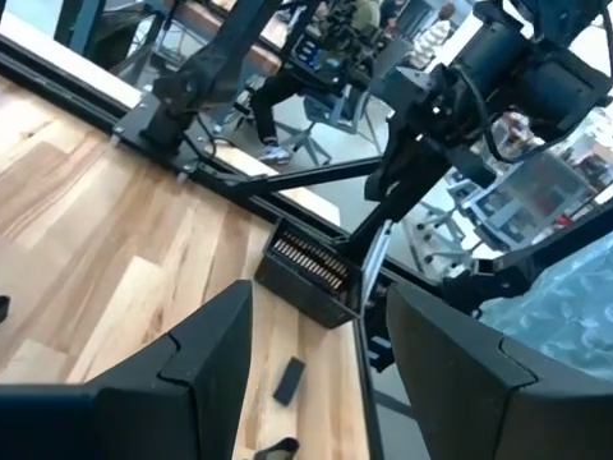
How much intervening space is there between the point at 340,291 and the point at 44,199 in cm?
40.9

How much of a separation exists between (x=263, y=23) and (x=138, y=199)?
0.905 ft

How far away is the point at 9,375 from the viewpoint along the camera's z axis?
29.7 cm

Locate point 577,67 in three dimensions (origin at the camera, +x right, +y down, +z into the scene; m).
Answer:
(0.262, -0.158, 0.414)

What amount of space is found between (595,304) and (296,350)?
1.810 m

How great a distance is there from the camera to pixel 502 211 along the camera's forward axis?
10.655ft

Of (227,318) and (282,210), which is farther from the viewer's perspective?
(282,210)

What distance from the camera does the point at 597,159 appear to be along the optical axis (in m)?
3.426

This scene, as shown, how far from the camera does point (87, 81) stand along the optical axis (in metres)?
0.638

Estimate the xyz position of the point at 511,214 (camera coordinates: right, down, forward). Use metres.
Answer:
(1.540, -0.120, 3.207)

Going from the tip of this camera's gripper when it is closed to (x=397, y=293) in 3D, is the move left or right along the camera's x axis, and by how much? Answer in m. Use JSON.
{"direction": "right", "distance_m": 0.018}

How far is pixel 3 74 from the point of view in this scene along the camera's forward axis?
546 millimetres

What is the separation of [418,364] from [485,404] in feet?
0.077

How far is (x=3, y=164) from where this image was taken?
43.7 cm

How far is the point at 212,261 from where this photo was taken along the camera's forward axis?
0.530m

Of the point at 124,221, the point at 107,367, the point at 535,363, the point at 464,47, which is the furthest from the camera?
the point at 124,221

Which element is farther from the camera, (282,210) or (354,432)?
(282,210)

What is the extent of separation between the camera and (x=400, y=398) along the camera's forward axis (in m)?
1.913

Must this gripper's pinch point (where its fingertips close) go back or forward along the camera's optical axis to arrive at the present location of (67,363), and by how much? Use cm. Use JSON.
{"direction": "forward", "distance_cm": 21.9}

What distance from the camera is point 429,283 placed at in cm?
81.8

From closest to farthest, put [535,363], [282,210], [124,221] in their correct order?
1. [535,363]
2. [124,221]
3. [282,210]

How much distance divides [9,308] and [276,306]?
0.979 feet

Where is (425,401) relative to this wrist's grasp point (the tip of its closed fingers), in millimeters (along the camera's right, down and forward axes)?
(21, 15, -25)

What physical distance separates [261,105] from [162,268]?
2678 mm

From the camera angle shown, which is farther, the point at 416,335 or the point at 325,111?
the point at 325,111

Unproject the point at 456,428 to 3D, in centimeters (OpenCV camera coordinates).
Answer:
(2.6, 3.5, 7.4)

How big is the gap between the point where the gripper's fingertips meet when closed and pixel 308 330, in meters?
0.449
